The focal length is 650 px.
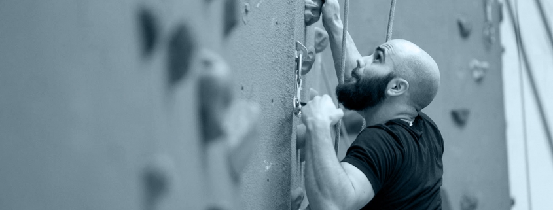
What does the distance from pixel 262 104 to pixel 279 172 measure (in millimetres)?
176

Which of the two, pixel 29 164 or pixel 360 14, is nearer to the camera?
pixel 29 164

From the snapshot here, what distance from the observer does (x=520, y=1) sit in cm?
309

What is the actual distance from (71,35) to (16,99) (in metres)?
0.09

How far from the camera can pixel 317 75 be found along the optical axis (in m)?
2.28

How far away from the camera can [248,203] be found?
1098 millimetres

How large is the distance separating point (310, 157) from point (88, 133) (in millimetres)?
584

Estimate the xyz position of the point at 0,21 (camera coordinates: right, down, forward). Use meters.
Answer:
(-0.22, -0.07, 0.51)

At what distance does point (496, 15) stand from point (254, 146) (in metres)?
2.40

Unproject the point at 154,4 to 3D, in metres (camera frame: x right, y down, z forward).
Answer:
(-0.14, -0.11, 0.74)

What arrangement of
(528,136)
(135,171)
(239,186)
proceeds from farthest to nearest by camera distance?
(528,136) > (239,186) > (135,171)

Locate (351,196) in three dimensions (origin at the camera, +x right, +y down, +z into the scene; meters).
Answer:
(0.12, 0.15, 1.08)

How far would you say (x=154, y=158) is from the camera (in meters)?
0.74

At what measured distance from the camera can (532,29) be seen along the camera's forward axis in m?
3.03

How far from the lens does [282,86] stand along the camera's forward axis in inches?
51.9

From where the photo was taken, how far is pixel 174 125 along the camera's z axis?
0.79m

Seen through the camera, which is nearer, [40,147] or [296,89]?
[40,147]

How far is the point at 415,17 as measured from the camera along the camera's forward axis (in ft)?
9.17

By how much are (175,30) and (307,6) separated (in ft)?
2.51

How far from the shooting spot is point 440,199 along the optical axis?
1307 mm

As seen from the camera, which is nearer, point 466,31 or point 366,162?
point 366,162

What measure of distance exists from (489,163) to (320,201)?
7.27 feet

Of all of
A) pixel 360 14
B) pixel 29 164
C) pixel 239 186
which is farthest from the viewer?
pixel 360 14
